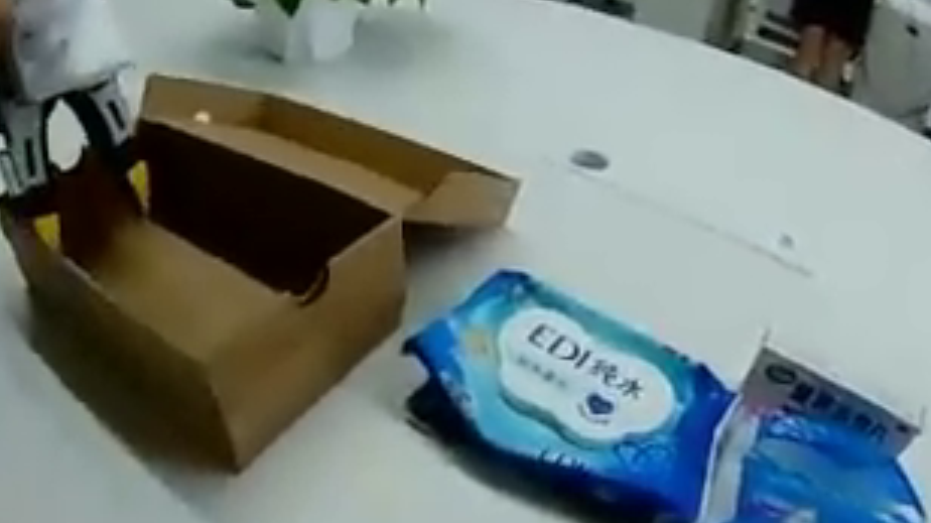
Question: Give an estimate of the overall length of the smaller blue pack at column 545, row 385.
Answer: ~6.8 in

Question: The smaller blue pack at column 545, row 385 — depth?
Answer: ~13.8 in

